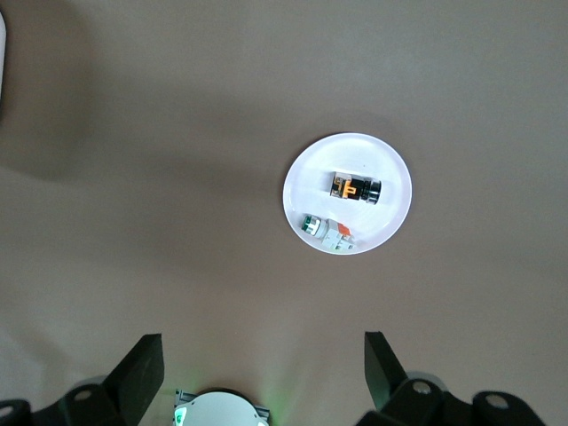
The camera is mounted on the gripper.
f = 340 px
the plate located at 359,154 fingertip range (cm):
37.4
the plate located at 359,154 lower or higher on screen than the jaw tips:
higher
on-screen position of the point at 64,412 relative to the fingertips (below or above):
below
